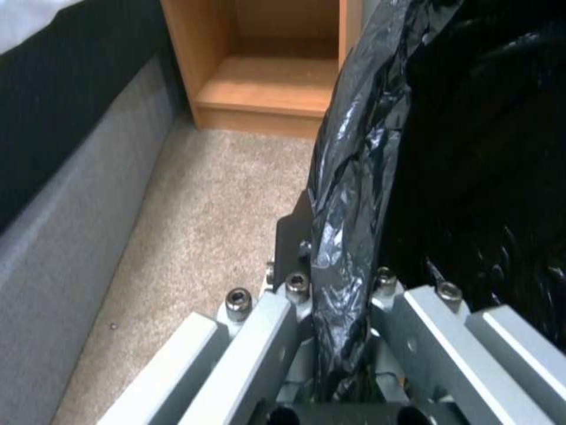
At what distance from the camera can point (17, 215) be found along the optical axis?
14.05 inches

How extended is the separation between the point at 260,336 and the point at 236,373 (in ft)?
0.037

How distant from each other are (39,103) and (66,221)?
0.407ft

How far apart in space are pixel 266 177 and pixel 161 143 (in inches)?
11.30

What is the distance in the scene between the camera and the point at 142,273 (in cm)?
53.0

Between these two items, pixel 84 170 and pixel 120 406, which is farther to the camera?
pixel 84 170

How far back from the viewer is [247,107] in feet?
2.253

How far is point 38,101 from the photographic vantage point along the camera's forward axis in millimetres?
372

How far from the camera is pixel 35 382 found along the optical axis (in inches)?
14.65

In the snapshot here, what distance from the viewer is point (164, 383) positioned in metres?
0.067

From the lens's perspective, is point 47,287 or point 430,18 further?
point 47,287

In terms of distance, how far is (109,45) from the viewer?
49.4 centimetres

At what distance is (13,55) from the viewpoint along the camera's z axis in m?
0.333

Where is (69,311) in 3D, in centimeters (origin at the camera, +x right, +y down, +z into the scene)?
(-31.9, 10.6, 42.4)

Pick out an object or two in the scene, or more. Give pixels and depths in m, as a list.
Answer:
- crinkly black bag (353, 194): 0.099 m

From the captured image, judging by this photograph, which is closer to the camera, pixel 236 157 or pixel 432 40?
pixel 432 40

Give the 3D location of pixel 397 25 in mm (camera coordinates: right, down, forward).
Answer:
(44, -55, 109)

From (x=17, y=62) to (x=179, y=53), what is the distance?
36.0 centimetres
